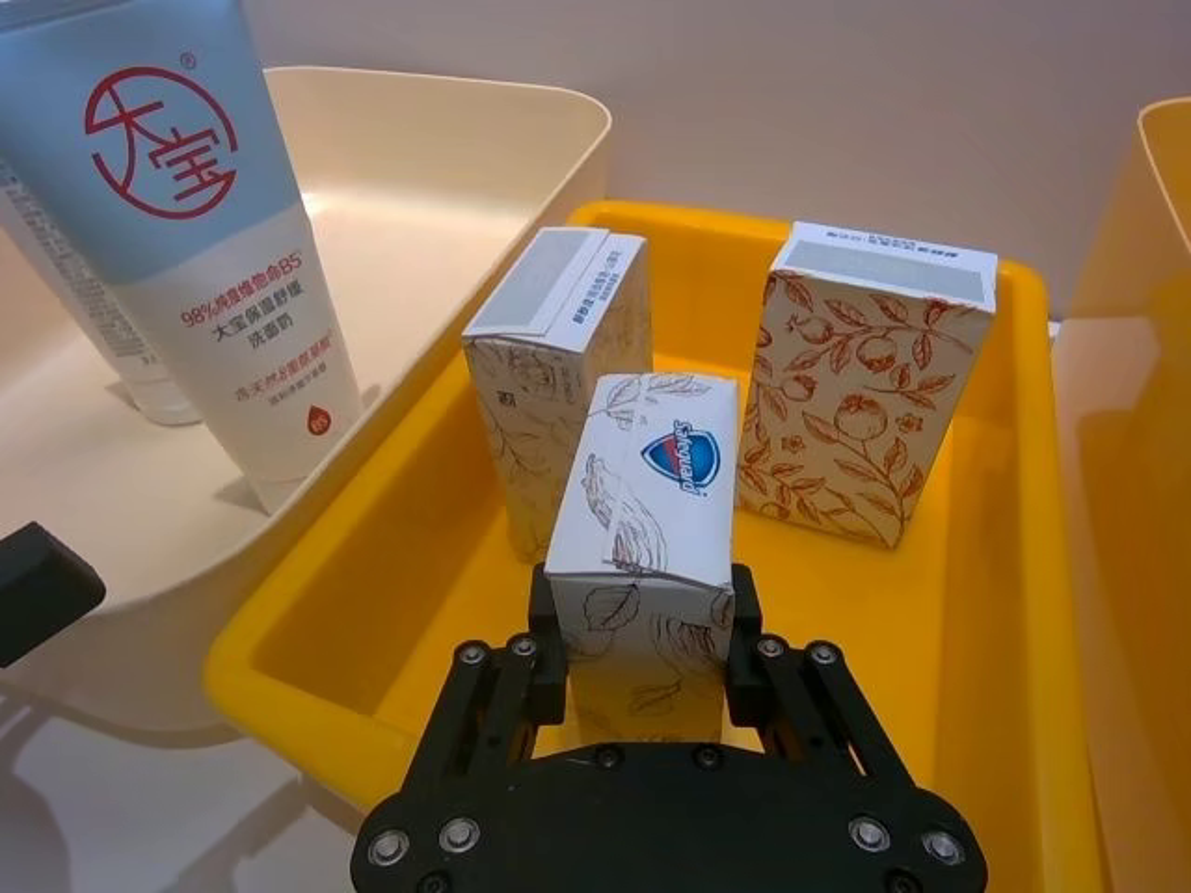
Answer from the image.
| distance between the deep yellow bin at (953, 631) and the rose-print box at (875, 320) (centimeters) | 9.9 |
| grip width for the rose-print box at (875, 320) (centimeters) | 6.0 |
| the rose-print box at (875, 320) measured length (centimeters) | 10.3 |
